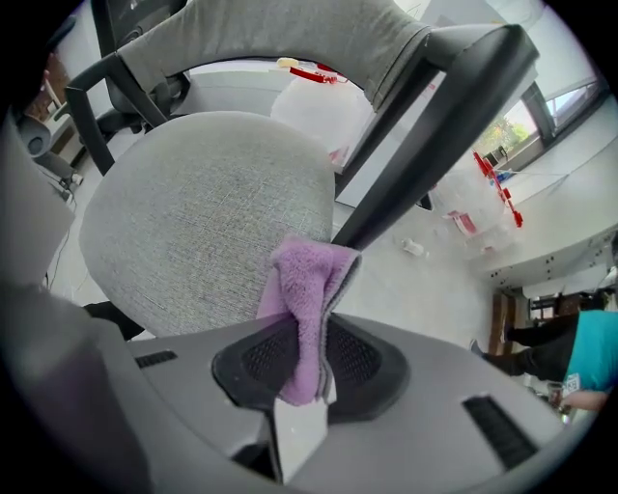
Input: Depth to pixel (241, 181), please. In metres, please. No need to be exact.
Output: roughly 0.15 m
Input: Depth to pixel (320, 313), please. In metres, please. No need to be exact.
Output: roughly 0.10 m
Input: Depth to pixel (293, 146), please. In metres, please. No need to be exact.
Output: roughly 0.19 m
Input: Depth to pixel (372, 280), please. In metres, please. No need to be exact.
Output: roughly 0.62 m
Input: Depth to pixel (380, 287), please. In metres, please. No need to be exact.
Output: roughly 0.62 m
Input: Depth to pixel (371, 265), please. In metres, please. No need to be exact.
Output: roughly 0.63 m
